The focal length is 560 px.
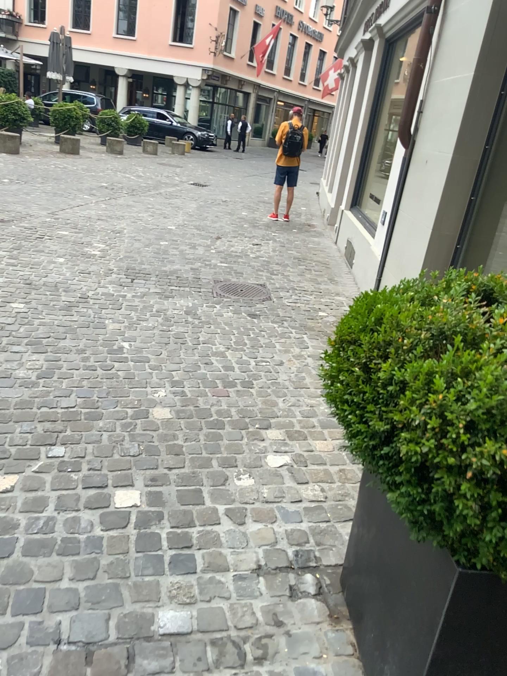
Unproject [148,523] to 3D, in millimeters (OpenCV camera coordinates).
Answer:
(-368, 675, 1969)

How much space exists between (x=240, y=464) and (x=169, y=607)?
0.81m

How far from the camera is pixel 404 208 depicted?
13.5 feet

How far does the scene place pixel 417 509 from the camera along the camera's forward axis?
1070 millimetres

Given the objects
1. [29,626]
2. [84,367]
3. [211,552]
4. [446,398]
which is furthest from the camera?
[84,367]

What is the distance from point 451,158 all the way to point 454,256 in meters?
0.61

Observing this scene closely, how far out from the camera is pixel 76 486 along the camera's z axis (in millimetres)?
2113

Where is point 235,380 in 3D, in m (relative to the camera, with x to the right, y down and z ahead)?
(-0.10, 0.28, 3.17)

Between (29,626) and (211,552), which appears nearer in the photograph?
(29,626)

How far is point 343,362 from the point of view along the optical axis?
134 centimetres

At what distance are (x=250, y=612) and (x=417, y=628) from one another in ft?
1.98

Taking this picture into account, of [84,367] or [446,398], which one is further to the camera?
[84,367]

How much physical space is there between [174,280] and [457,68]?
8.87 feet

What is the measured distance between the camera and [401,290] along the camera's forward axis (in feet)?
4.52

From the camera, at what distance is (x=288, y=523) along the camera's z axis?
2043 mm

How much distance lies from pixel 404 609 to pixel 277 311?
11.0 feet

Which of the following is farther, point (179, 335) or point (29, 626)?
point (179, 335)

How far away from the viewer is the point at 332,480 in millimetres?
2307

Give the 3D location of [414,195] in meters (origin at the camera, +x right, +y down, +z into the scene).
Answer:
(1.16, -0.97, 4.01)

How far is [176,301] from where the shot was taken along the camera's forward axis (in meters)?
4.42

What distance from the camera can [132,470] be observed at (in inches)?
88.7

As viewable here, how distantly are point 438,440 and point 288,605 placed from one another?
38.4 inches

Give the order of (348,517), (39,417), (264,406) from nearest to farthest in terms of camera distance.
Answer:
(348,517) < (39,417) < (264,406)
